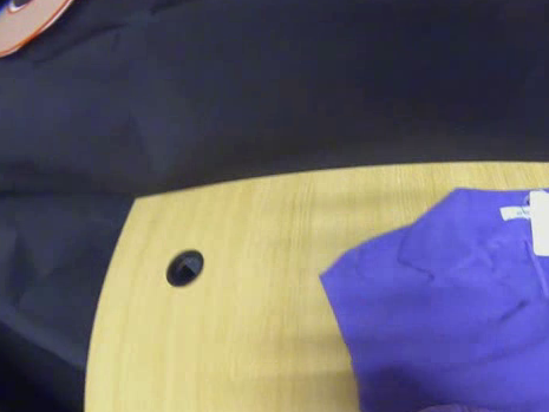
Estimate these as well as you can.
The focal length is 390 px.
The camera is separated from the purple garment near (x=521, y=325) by 28.8 cm.
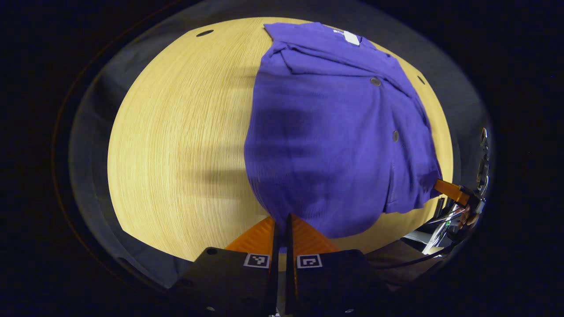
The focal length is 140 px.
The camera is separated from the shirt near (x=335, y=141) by 17.0 cm.
